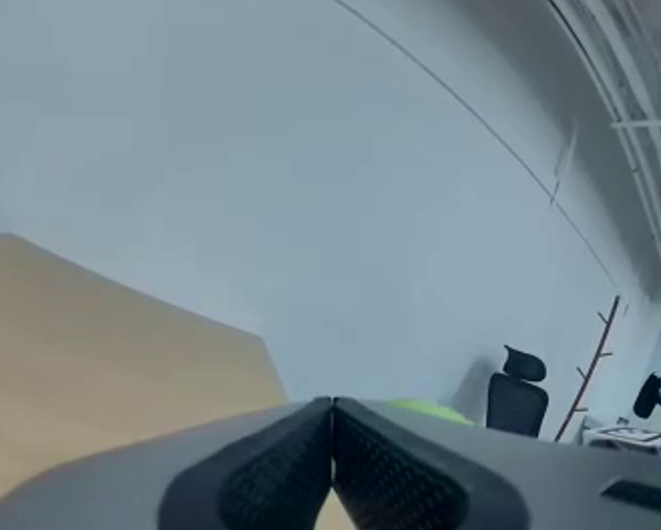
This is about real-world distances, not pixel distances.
[INFO] Distance (pixel column 187, row 37, pixel column 479, row 115): 135 centimeters
[INFO] pixel column 372, row 207 depth (from camera): 122 centimeters
[INFO] pixel column 565, row 193 to pixel column 372, row 207 dist: 154 centimeters
[INFO] pixel column 195, row 290 distance from pixel column 159, row 245: 20 centimeters
[INFO] pixel column 159, row 245 distance from lens: 95 centimeters
